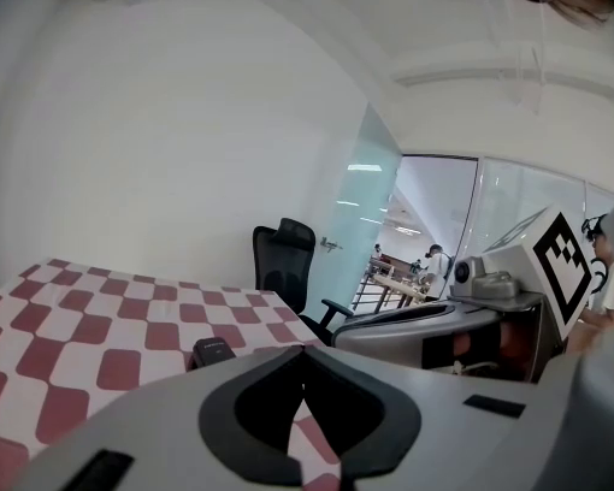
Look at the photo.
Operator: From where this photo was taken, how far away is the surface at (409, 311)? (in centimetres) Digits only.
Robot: 13.3
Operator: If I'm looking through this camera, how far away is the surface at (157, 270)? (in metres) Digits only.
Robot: 0.853
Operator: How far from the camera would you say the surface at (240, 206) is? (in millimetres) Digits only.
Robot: 1098
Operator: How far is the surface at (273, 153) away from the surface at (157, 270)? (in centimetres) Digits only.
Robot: 102.7
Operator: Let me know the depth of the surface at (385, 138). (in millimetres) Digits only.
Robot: 1711
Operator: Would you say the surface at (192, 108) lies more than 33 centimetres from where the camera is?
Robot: yes
